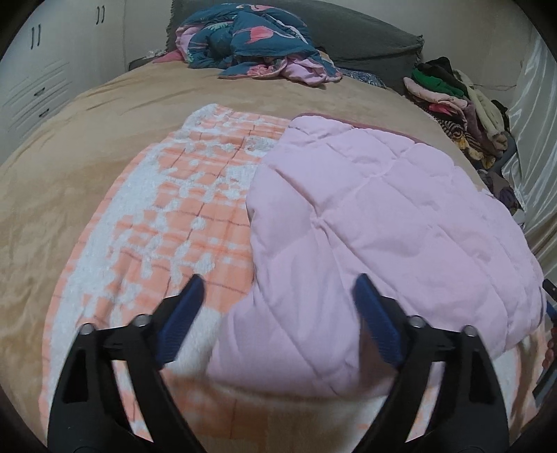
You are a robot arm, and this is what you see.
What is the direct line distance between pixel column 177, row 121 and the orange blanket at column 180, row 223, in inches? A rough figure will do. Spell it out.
twelve inches
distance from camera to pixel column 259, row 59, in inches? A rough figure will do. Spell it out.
twenty-eight inches
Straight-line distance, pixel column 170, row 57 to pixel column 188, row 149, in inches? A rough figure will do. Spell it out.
fifty-six inches
